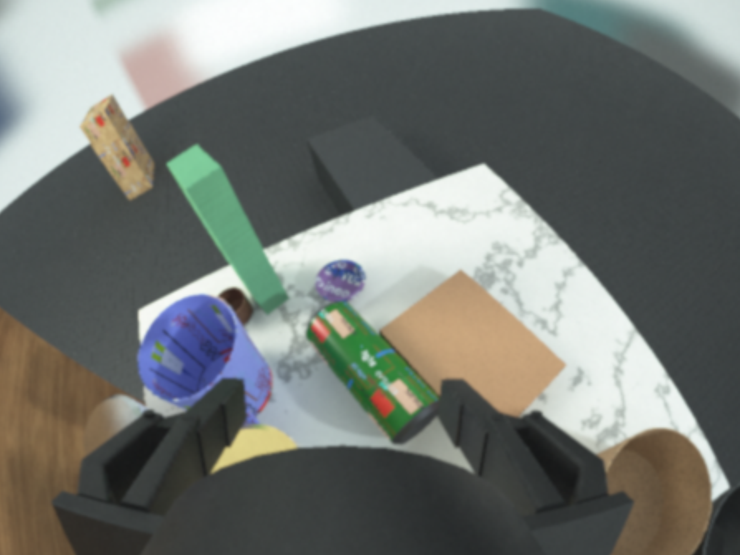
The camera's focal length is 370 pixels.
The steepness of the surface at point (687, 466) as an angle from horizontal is 89 degrees.
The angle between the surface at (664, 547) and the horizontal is 89 degrees.
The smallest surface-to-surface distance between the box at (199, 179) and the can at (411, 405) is 0.07 m.
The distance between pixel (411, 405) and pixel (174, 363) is 0.22 m.
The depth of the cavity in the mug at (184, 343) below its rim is 0.10 m.
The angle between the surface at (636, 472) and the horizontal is 0 degrees.
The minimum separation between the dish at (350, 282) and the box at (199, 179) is 0.03 m.
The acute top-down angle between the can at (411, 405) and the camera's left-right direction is 51 degrees.
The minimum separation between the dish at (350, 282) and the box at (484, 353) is 0.05 m.
